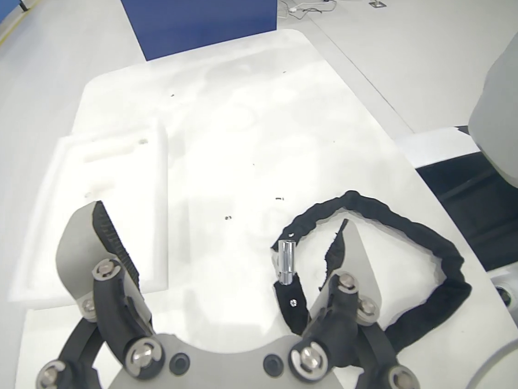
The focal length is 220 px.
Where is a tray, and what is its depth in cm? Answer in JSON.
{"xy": [99, 184], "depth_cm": 35.2}
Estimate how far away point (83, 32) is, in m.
2.30
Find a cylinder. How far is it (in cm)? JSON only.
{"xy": [284, 261], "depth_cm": 24.3}
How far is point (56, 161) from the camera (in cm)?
38.1
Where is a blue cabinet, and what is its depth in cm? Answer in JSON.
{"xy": [200, 4], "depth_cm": 53.9}
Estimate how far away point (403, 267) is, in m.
0.25
